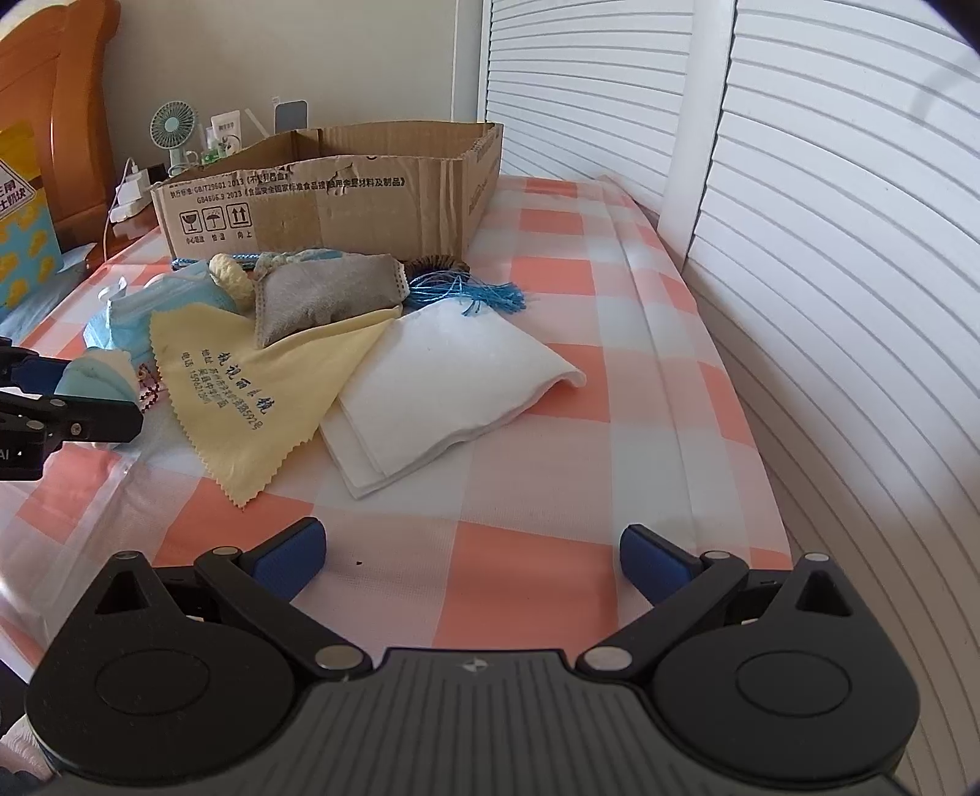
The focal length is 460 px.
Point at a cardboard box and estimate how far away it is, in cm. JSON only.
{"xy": [403, 189], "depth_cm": 25.3}
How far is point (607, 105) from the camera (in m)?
0.47
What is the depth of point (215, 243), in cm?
28.7
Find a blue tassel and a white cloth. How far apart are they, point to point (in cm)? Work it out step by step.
Blue tassel: pixel (437, 286), depth ≈ 25.4 cm
White cloth: pixel (444, 377), depth ≈ 19.7 cm
Offset across the image ≈ 5.9 cm
Depth offset = 25.4 − 19.7 = 5.7 cm
Distance = √(offset across the image² + depth offset²) = √(5.9² + 5.7²) = 8.2 cm
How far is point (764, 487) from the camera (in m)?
0.17
